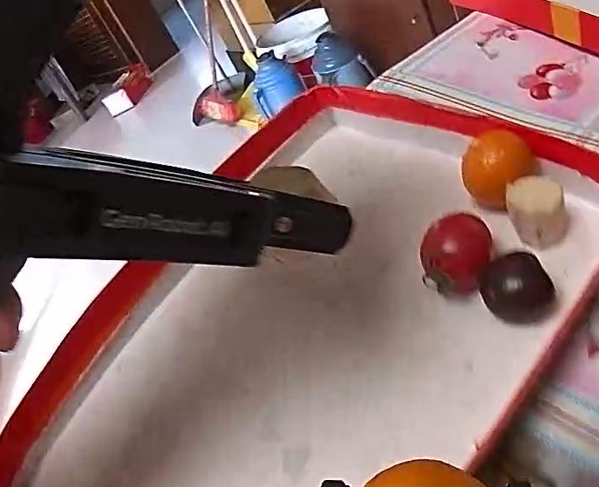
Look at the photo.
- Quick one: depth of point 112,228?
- 0.112 m.
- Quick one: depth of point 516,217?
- 0.213 m.
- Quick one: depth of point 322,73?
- 1.636 m.
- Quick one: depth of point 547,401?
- 0.174 m.
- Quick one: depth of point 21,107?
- 0.110 m.
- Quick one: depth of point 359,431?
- 0.194 m.
